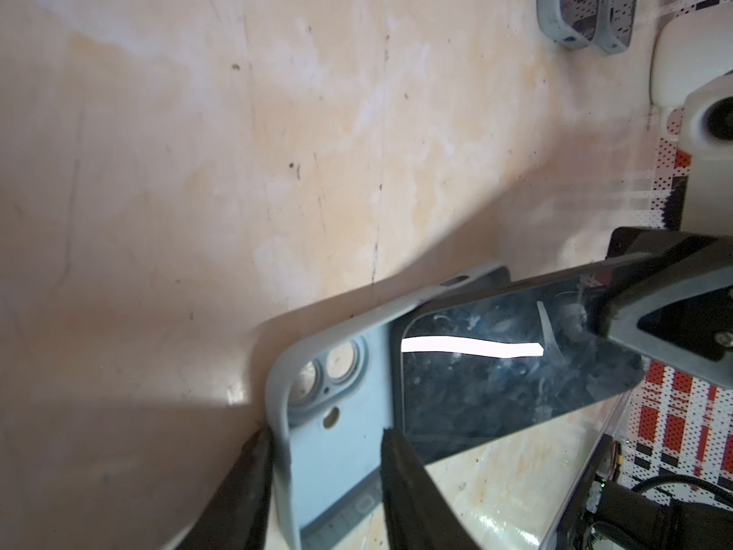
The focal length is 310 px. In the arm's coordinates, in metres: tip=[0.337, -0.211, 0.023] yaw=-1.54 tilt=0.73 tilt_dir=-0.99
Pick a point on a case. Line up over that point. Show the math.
Case: pixel (352, 429)
Going straight down, the gripper lands at: (303, 431)
Error right in the picture: about 0.022 m
Error up in the picture: about -0.007 m
Picture right, in the arm's axes = (cos(yaw), sin(yaw)) = (cos(-1.54), sin(-1.54)) = (0.031, -1.000)
Picture up, in the arm's axes = (-sin(yaw), cos(yaw)) = (1.000, 0.031)
Move = error right * picture right + error up * picture up = 0.022 * (0.031, -1.000) + (-0.007) * (1.000, 0.031) = (-0.006, -0.022) m
Goal = tip + move = (0.337, -0.211) + (-0.006, -0.022) = (0.331, -0.233) m
Distance to move = sqrt((-0.006)^2 + (-0.022)^2) = 0.023 m
Already lined up (within 0.02 m)? 0.023 >= 0.02, so no
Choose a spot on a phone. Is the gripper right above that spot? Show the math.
Phone: pixel (500, 381)
Going straight down, the gripper lands at: (303, 431)
Error right in the picture: about 0.085 m
Error up in the picture: about 0.002 m
Picture right, in the arm's axes = (cos(yaw), sin(yaw)) = (cos(-1.54), sin(-1.54)) = (0.031, -1.000)
Picture up, in the arm's axes = (-sin(yaw), cos(yaw)) = (1.000, 0.031)
Move = error right * picture right + error up * picture up = 0.085 * (0.031, -1.000) + 0.002 * (1.000, 0.031) = (0.005, -0.085) m
Goal = tip + move = (0.337, -0.211) + (0.005, -0.085) = (0.342, -0.296) m
Distance to move = sqrt(0.005^2 + (-0.085)^2) = 0.085 m
Lined up (within 0.02 m)? 0.085 >= 0.02, so no
